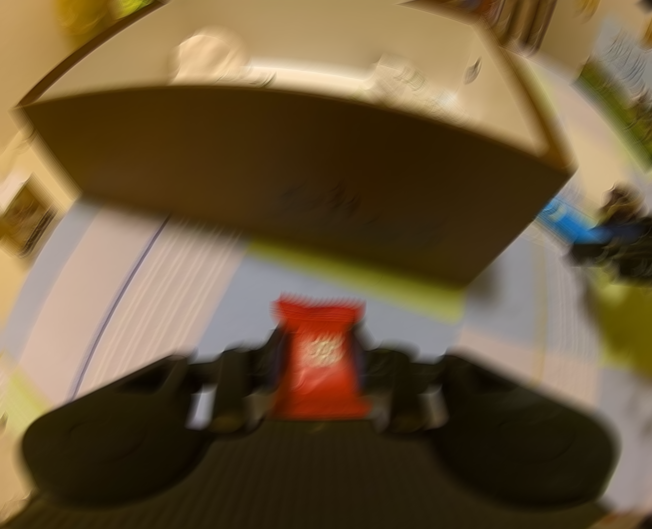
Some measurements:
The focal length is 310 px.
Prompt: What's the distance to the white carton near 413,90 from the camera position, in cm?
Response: Close to 23.1 centimetres.

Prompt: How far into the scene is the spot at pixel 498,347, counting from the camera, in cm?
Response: Its depth is about 17.4 centimetres.

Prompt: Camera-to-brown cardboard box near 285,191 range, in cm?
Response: 14.9 centimetres or so.

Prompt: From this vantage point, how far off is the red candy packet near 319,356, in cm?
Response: Somewhere near 13.5 centimetres.

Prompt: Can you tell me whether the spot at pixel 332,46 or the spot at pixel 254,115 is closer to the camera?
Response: The spot at pixel 254,115 is closer to the camera.

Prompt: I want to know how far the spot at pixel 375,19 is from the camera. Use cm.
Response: 23.8 centimetres or so.

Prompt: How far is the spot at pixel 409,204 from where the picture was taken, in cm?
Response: I'd estimate 13.5 centimetres.

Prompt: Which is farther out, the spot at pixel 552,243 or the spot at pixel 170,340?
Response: It would be the spot at pixel 552,243.

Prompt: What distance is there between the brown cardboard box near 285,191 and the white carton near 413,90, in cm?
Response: Roughly 17.2 centimetres.

